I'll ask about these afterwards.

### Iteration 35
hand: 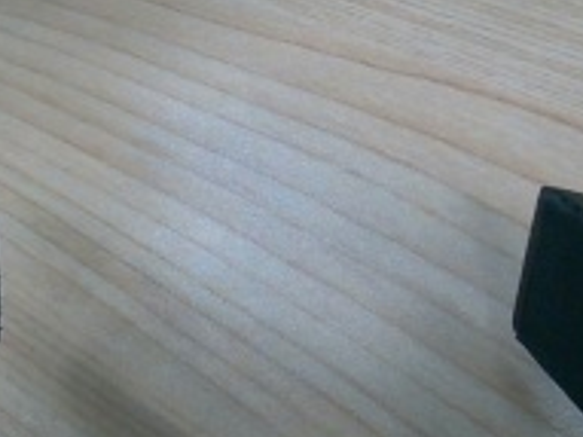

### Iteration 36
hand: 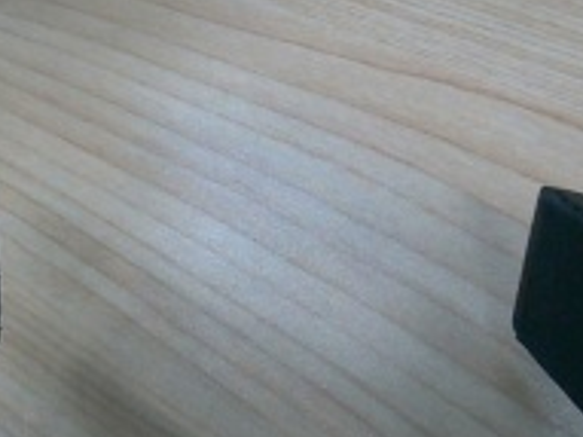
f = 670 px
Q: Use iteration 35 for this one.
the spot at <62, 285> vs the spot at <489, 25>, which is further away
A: the spot at <489, 25>

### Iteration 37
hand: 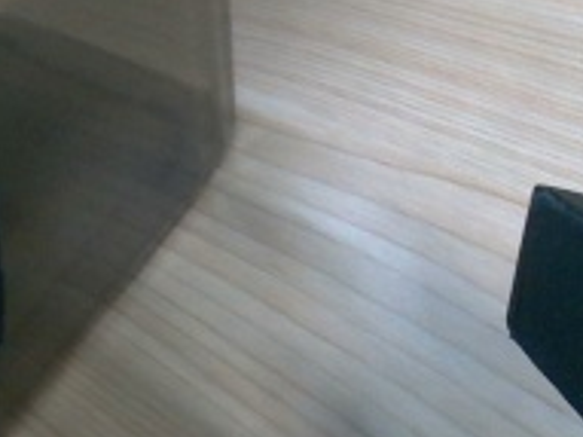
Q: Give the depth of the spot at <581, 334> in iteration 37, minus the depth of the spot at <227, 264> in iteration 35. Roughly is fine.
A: -32 mm
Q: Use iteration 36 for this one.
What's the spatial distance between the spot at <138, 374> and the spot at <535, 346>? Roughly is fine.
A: 63 mm

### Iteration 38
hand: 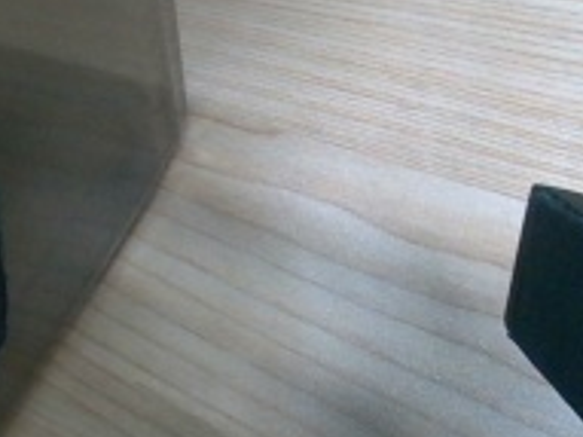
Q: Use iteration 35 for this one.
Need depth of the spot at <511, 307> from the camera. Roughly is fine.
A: 117 mm
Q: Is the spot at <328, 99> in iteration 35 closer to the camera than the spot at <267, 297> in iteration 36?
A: no
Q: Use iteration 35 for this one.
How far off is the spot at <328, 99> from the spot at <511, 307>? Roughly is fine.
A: 53 mm
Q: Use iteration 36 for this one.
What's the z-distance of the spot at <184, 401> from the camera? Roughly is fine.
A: 109 mm
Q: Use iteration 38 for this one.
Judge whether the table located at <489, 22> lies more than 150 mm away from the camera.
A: yes
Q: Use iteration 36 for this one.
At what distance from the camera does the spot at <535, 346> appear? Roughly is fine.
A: 109 mm
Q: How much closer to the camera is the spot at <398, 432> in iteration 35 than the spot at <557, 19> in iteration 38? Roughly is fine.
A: 83 mm
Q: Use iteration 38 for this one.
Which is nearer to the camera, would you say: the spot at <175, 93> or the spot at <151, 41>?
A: the spot at <151, 41>
